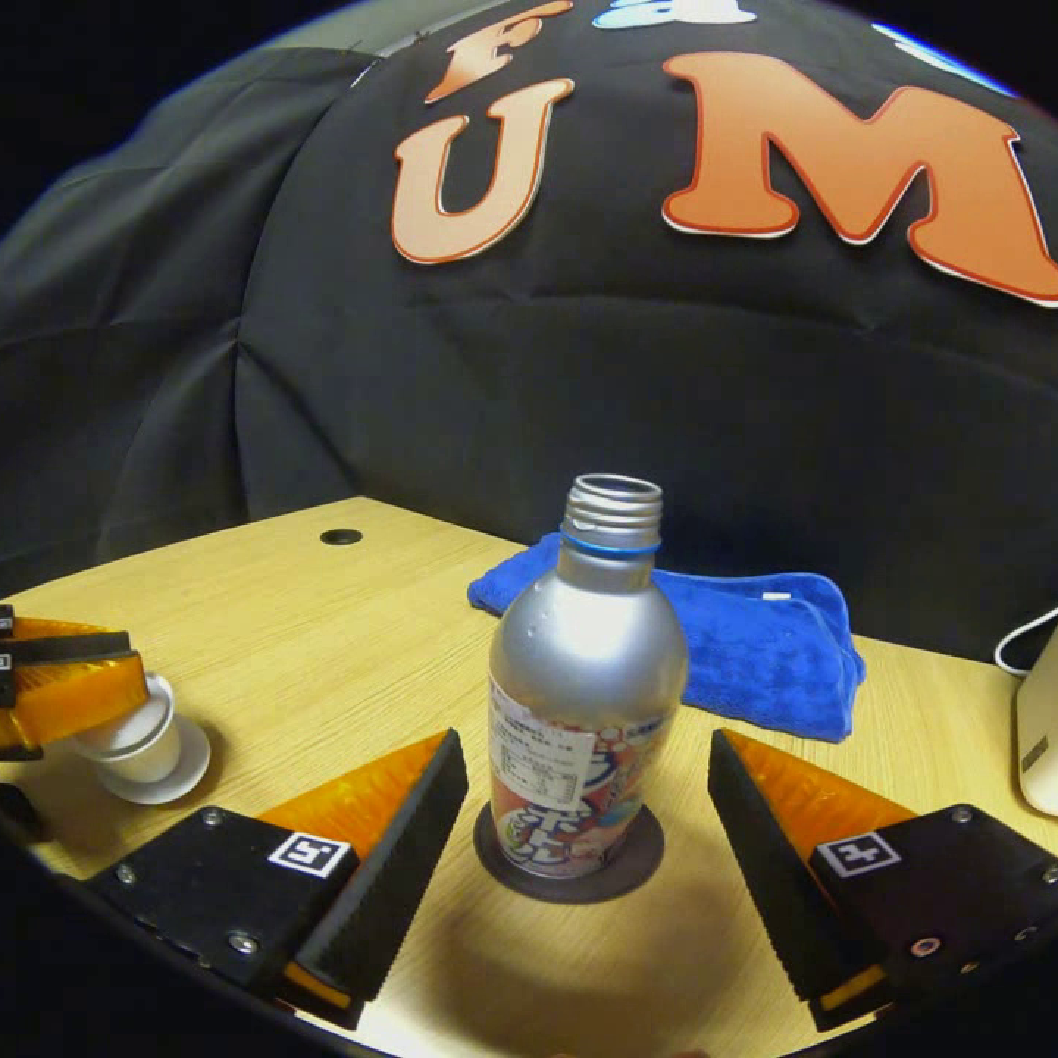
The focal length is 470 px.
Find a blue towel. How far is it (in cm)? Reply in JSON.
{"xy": [779, 670], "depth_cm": 31.1}
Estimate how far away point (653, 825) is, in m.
0.194
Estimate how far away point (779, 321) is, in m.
0.301
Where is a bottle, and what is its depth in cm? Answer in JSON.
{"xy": [589, 637], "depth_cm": 10.8}
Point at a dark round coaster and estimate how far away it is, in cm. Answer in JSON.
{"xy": [629, 869], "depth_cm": 16.5}
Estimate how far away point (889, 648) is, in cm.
37.3
